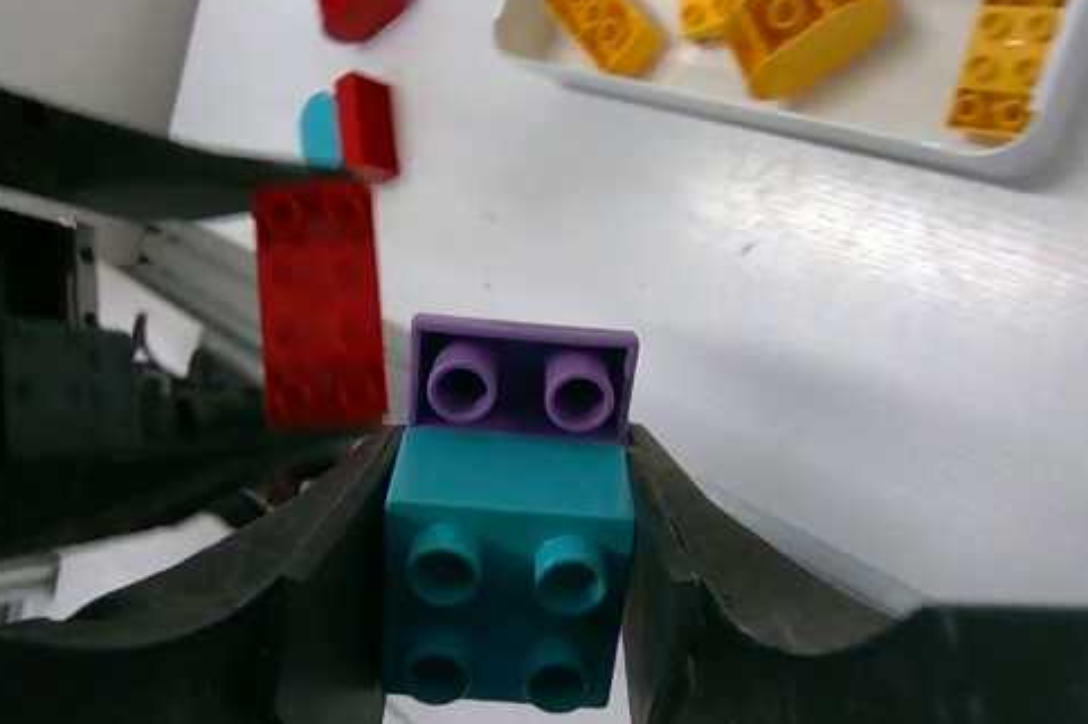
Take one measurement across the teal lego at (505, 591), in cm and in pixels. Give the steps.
True span: about 3.5 cm
Edge pixels: (497, 701), (517, 436)
Apparent span = sqrt((517 - 497)^2 + (701 - 436)^2) = 266 px
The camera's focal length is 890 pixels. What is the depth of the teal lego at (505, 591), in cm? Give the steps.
Distance from the camera = focal length * true span / apparent span = 890 * 3.5 / 266 = 11.7 cm
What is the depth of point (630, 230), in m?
0.446
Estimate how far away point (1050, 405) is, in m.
0.323
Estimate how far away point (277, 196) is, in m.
0.228
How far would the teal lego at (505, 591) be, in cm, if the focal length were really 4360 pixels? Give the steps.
Distance from the camera = focal length * true span / apparent span = 4360 * 3.5 / 266 = 57.4 cm
